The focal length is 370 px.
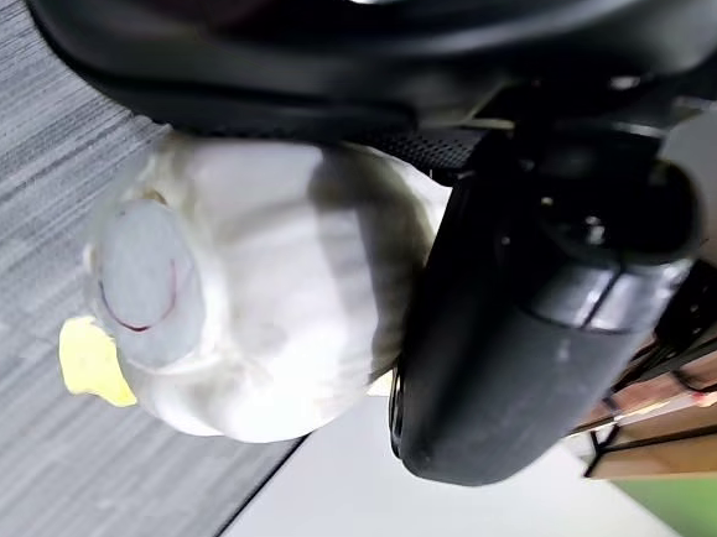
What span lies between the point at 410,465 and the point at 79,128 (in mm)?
840

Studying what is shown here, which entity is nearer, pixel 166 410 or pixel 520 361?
pixel 520 361

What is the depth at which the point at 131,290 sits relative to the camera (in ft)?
0.23

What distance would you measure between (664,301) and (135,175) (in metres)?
0.09

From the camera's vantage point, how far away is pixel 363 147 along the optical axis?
0.242 feet

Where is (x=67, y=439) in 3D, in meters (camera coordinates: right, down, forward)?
(-0.797, 0.472, 1.057)

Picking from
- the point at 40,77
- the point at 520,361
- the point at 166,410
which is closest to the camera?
the point at 520,361

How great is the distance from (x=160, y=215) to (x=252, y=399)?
0.120 feet

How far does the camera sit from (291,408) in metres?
0.07

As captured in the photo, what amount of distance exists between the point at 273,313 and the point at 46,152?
82.4cm

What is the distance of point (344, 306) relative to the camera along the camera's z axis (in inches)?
2.63

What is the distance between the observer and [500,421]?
5.9 cm

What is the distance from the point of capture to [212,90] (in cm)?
5.2

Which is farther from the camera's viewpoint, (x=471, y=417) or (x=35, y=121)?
(x=35, y=121)

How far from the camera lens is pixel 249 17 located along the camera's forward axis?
40mm

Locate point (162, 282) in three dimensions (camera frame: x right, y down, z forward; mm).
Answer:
(-35, 3, 68)

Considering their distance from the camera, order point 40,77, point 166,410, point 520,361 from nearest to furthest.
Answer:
point 520,361 < point 166,410 < point 40,77

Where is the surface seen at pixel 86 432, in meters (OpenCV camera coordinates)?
(-0.776, 0.470, 1.099)

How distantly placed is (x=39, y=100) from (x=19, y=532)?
3.998ft

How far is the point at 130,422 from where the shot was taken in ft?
4.04

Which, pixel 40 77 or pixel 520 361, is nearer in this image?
pixel 520 361

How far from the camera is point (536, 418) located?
5.8 centimetres

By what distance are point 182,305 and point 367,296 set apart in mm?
32
